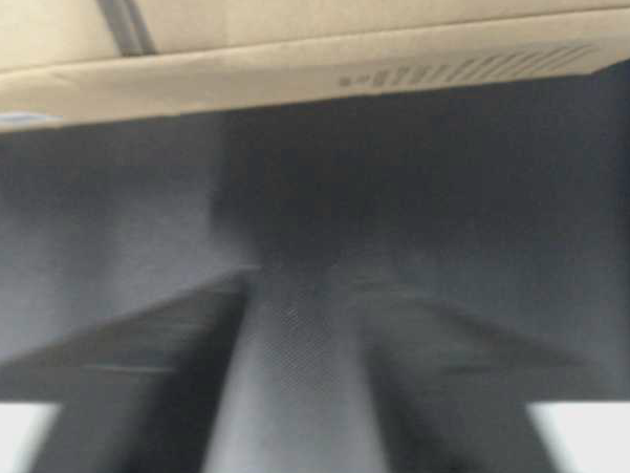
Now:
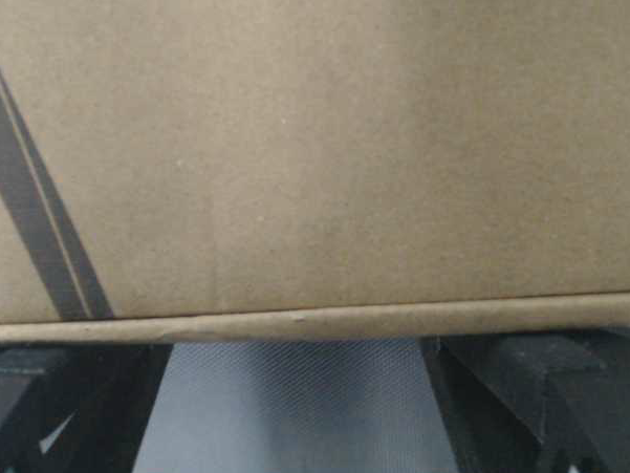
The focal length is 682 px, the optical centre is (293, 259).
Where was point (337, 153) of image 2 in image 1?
out of view
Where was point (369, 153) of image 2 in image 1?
out of view
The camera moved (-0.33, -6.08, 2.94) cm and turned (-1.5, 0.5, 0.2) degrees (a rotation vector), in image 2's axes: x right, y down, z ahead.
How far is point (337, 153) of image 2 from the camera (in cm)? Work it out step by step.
Match in image 1: out of view, so can't triangulate
Depth ≈ 9.2 cm
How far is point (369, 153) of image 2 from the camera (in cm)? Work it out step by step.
Match in image 1: out of view, so can't triangulate
Depth ≈ 9.2 cm
